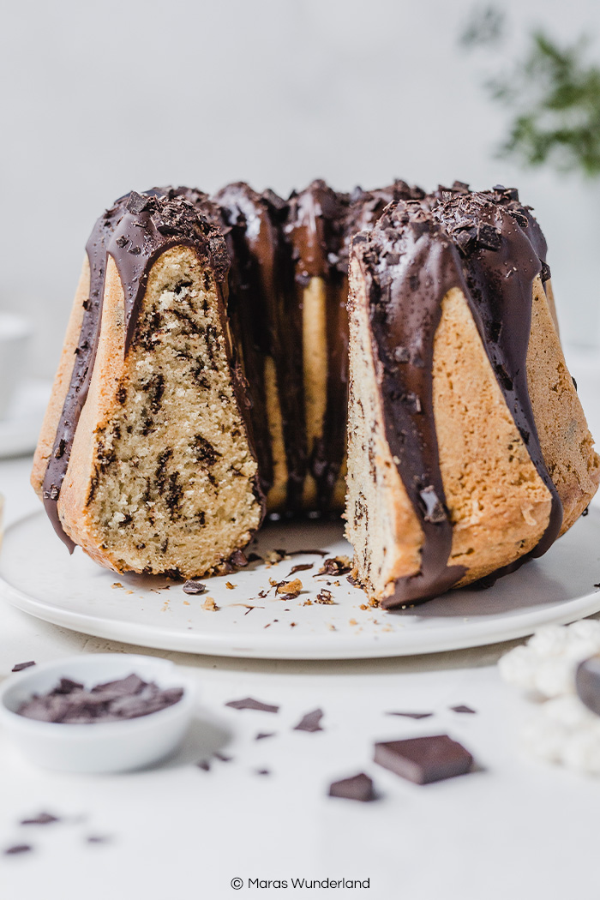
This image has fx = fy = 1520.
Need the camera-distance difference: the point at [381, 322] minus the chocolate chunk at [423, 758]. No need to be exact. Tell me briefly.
Looks like 4 in.

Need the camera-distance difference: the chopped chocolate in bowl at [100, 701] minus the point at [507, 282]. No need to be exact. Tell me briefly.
Looks like -4 in.

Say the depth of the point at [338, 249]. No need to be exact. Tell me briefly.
Close to 29 in.

